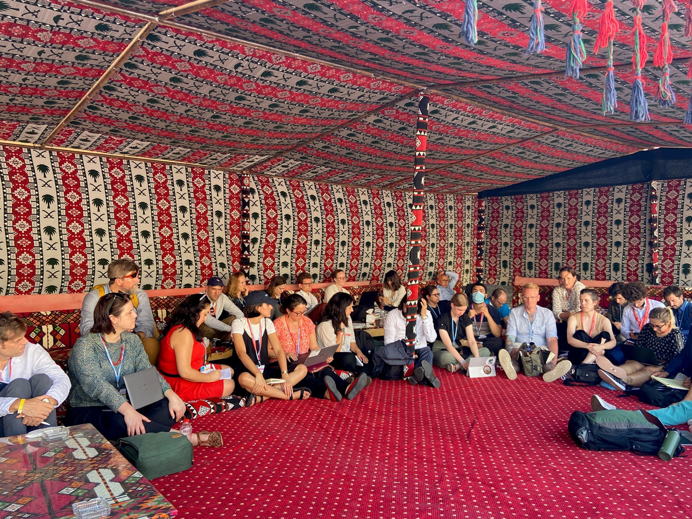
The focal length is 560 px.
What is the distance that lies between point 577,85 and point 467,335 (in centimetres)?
300

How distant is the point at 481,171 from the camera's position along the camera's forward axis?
9.16 metres

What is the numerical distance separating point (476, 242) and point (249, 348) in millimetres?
7270

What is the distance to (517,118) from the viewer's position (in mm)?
6427

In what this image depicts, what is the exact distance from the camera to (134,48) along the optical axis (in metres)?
3.94

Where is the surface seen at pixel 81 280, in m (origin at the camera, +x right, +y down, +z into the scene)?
(-3.02, 0.23, 6.41)

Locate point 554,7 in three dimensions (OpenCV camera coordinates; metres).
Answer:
(1.22, -1.48, 3.30)

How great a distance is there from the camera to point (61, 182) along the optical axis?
6241 mm

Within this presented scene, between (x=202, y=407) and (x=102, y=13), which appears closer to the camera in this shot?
(x=102, y=13)

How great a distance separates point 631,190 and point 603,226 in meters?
0.74

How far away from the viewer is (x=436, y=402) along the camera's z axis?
17.3 ft

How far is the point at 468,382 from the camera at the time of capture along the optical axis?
6.05m

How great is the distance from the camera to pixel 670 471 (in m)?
3.74

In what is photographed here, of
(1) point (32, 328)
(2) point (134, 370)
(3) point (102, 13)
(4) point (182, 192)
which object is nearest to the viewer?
(3) point (102, 13)

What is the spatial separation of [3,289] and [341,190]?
516 centimetres

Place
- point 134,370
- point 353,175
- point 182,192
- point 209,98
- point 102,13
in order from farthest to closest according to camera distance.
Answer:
point 353,175 > point 182,192 > point 209,98 > point 134,370 > point 102,13

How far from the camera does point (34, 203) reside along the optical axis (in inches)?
238

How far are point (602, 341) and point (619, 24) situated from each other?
12.8ft

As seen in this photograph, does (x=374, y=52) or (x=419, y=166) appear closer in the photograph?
(x=374, y=52)

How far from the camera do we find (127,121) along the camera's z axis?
5.44 meters

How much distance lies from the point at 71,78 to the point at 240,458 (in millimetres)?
3087

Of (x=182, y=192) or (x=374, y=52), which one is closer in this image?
(x=374, y=52)

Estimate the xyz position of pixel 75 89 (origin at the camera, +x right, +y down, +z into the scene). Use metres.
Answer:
(-2.18, -1.37, 4.54)
